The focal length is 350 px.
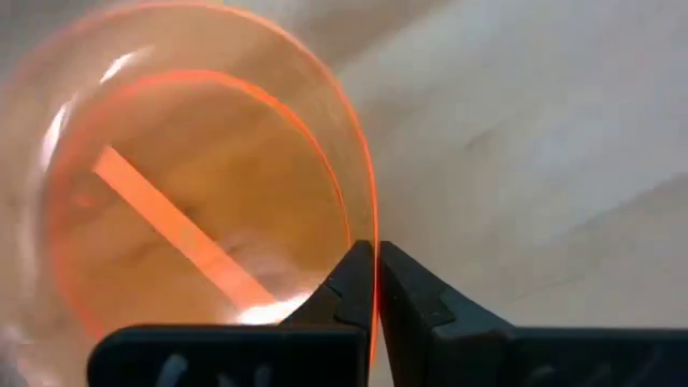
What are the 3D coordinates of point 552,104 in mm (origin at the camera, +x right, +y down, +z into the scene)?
(70, -31, 118)

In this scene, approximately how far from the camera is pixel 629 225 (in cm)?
11.9

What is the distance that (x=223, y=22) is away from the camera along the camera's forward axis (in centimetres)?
12.4

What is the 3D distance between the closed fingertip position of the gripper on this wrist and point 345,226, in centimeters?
2.2

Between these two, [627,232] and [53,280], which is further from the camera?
[53,280]

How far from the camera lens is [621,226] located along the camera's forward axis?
0.119m

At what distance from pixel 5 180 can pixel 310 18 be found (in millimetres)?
136

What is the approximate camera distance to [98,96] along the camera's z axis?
13.1cm

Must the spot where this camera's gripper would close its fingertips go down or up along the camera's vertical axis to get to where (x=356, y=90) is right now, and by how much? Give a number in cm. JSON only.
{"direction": "up", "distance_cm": 5.7}

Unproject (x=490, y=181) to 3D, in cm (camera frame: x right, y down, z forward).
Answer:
(5.1, -0.5, 12.2)

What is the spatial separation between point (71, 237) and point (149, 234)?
3.4 cm

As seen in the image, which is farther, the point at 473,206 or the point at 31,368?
the point at 31,368

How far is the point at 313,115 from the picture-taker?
12.5 cm

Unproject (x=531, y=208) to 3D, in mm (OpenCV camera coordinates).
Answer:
(65, 4, 122)

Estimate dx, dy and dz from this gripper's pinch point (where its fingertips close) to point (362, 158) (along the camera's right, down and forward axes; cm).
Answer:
(-0.4, -3.3, 1.6)

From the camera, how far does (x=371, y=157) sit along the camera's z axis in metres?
0.125

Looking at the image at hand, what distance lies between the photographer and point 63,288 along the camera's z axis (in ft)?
0.458

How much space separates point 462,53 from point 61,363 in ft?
0.654

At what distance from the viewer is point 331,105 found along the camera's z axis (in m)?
0.124

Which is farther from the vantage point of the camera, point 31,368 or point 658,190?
point 31,368

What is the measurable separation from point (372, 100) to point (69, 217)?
0.127m

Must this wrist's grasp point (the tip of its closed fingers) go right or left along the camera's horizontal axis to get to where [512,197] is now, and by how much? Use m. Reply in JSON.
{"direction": "right", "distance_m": 0.048}

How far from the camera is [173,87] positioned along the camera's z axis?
0.418 ft

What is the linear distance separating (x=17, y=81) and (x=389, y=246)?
157 millimetres

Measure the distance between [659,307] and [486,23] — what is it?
0.116m
